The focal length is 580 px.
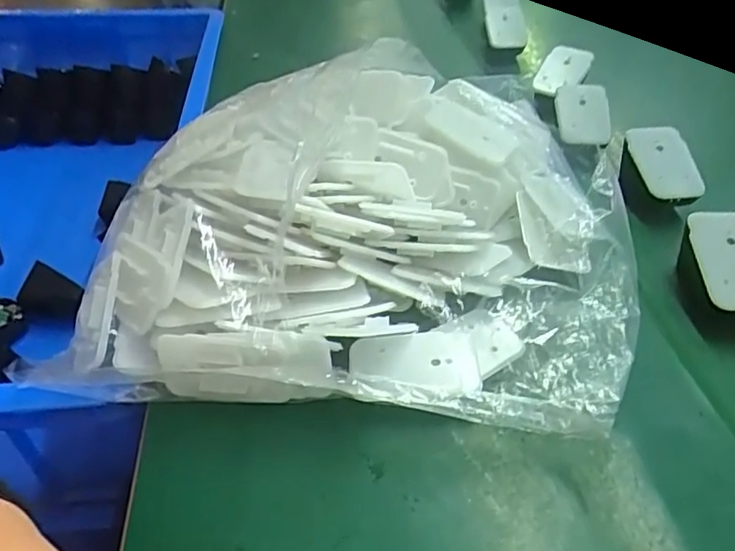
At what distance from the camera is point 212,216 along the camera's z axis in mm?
348

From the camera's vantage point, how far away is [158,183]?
1.195 ft

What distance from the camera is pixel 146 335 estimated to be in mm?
317

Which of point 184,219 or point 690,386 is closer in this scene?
point 690,386

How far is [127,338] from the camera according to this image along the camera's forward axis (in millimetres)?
320

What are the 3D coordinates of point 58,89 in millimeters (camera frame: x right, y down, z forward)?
(-373, -225, 705)

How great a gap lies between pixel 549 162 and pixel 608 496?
0.758 feet

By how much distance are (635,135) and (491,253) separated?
16.3 centimetres

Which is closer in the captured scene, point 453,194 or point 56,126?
point 453,194

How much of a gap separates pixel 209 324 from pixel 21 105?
1.929 ft

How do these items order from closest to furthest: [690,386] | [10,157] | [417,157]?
1. [690,386]
2. [417,157]
3. [10,157]

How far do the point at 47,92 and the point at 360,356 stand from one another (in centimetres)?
61.3

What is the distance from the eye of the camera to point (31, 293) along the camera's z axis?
519mm

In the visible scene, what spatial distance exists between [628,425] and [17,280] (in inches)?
22.86

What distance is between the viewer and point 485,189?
15.34 inches

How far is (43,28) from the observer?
2.231 ft

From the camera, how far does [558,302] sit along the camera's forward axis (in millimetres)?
310

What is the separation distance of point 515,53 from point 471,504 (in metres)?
0.476

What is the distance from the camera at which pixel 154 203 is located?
1.185 ft

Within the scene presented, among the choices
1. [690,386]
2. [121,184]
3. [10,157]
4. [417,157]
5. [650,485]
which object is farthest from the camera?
[10,157]

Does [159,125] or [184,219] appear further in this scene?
[159,125]

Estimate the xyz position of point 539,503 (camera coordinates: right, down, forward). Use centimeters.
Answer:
(7.9, 10.5, 26.7)

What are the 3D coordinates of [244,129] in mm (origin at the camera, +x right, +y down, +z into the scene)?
(-81, -96, 383)
